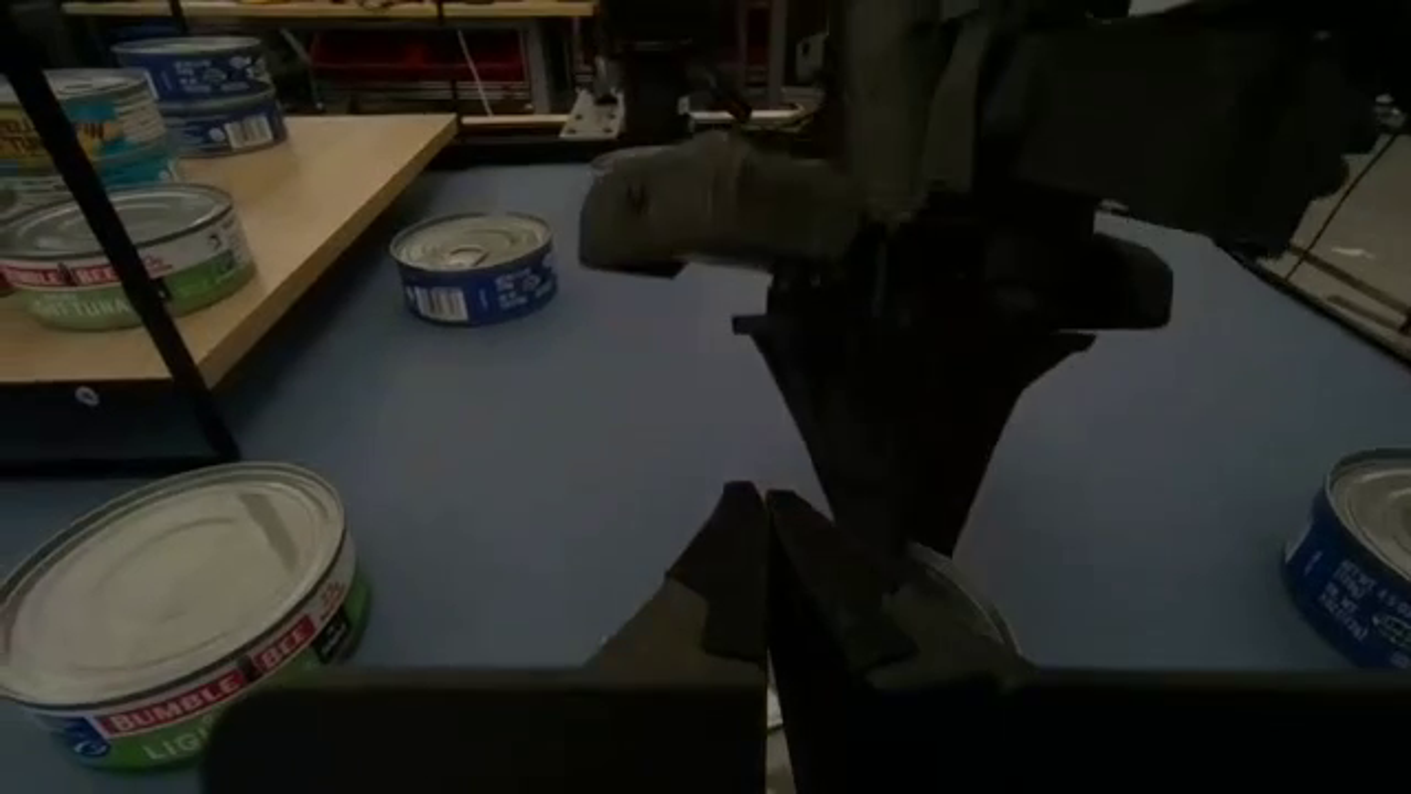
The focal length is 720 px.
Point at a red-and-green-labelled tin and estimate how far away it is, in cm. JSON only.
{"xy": [192, 596], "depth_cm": 18.7}
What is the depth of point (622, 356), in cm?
34.7
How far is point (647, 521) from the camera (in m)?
0.255
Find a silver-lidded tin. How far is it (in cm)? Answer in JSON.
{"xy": [472, 256], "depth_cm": 37.2}
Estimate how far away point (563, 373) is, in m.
0.334
